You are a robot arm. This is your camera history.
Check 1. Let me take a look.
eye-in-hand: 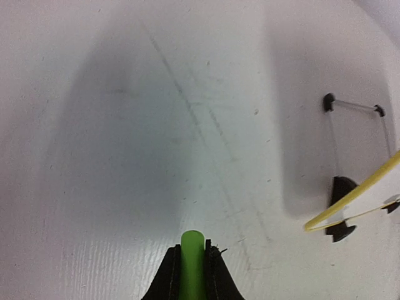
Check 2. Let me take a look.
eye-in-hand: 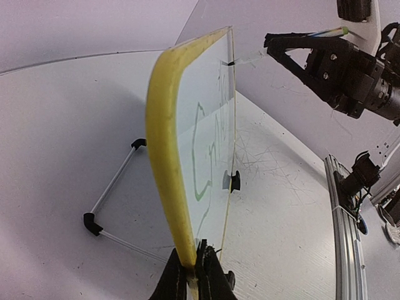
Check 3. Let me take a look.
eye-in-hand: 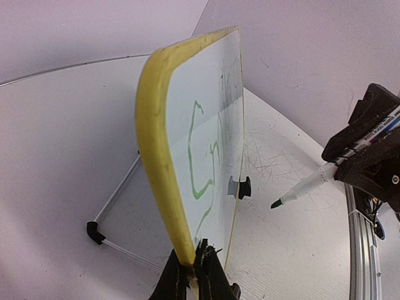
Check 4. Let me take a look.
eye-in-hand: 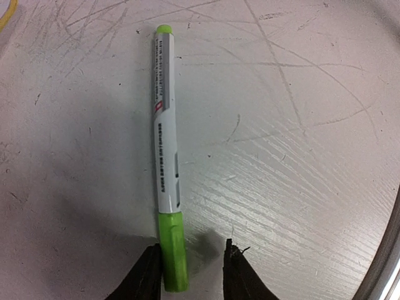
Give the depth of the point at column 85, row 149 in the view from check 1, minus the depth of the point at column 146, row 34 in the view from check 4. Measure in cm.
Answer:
3.2 centimeters
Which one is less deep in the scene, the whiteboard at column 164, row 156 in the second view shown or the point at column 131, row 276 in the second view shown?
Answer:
the whiteboard at column 164, row 156 in the second view shown
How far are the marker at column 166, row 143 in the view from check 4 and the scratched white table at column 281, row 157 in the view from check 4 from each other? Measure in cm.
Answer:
6.4 centimeters
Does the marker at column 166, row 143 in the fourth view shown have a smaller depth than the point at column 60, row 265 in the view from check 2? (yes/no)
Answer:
yes
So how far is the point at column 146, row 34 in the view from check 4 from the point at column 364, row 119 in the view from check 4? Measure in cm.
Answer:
16.7 centimeters
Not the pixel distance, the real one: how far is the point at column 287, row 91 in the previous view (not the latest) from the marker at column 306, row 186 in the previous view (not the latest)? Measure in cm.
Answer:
66.9 centimeters
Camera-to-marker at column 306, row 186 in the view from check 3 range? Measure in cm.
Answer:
10.4 centimeters
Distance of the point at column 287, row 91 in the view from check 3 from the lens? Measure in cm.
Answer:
68.0 centimeters
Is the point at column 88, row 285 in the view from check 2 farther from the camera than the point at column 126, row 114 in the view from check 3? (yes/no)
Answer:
no
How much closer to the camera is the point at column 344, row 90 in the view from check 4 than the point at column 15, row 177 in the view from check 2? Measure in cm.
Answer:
5.2 centimeters
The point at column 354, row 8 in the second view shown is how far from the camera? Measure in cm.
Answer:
13.7 centimeters
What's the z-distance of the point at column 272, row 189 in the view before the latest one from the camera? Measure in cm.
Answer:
36.6 centimeters
